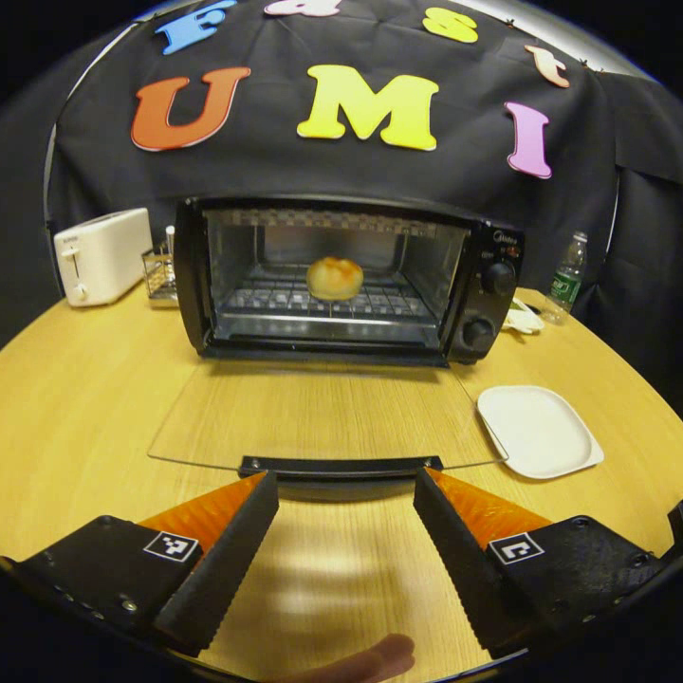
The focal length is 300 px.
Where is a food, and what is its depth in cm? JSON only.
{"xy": [333, 273], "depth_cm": 31.3}
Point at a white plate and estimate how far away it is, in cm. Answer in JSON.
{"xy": [548, 447], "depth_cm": 21.8}
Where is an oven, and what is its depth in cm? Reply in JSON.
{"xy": [417, 309], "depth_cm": 32.2}
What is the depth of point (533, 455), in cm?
21.0
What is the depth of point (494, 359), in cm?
34.8
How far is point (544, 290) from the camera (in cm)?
78.9
